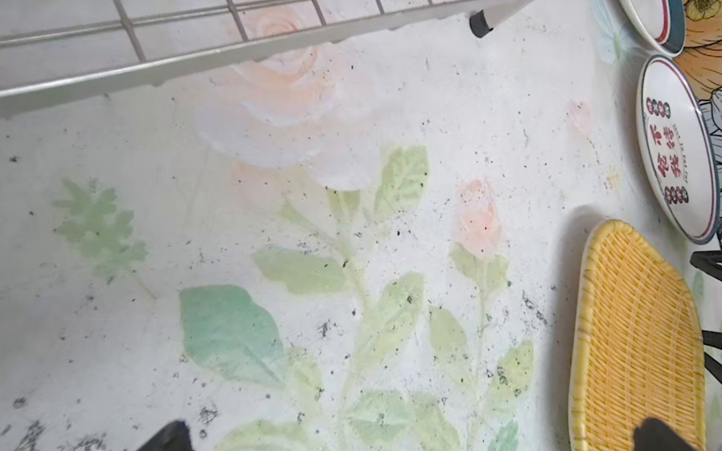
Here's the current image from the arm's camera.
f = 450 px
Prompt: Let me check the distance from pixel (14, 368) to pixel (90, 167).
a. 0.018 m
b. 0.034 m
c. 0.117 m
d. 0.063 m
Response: d.

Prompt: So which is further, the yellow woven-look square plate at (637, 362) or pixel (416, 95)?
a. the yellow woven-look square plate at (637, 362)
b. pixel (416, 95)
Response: a.

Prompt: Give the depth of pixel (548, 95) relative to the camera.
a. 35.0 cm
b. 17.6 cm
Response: a.

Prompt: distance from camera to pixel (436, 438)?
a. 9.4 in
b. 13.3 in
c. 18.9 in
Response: a.

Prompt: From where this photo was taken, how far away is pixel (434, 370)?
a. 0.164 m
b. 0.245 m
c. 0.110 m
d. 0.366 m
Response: b.

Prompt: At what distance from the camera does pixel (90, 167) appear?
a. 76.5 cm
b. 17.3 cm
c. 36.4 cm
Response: b.

